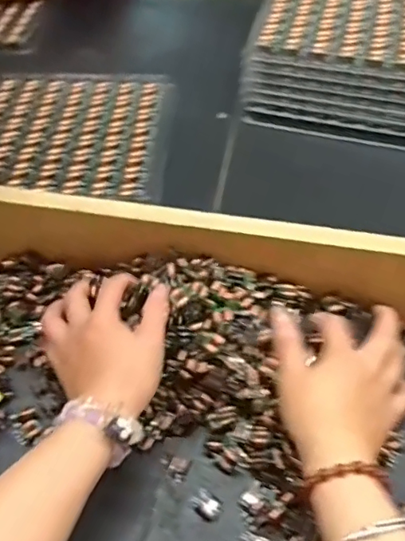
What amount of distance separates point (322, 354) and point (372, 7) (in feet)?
1.634

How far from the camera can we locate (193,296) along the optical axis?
41.9cm

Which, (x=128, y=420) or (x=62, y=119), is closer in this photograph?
(x=128, y=420)

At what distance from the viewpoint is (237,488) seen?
0.401 meters

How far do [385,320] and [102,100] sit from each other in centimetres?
45.2

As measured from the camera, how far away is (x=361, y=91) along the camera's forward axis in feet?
2.097

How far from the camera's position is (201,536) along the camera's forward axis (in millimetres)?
381

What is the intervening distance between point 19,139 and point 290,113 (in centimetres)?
34.0

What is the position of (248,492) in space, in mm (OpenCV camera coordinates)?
(33, 163, 392)

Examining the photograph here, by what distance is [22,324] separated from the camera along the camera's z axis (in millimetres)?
488

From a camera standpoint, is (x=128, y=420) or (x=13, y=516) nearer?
(x=13, y=516)

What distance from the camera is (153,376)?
14.99 inches

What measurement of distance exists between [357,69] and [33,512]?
0.562 m

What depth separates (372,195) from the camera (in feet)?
3.008

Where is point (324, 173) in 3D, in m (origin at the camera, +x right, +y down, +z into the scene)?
(0.211, -0.168, 0.926)

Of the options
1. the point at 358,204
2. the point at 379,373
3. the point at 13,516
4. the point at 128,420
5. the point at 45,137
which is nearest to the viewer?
the point at 13,516

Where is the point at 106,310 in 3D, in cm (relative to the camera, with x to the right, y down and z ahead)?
(-7.3, 3.1, 40.1)

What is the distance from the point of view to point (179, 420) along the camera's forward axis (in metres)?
0.421

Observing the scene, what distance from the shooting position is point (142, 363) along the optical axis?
377mm

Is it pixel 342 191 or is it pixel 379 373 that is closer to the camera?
pixel 379 373

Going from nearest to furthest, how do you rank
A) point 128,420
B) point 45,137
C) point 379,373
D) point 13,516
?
point 13,516, point 128,420, point 379,373, point 45,137

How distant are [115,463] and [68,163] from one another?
0.372m

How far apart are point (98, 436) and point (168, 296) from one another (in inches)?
4.92
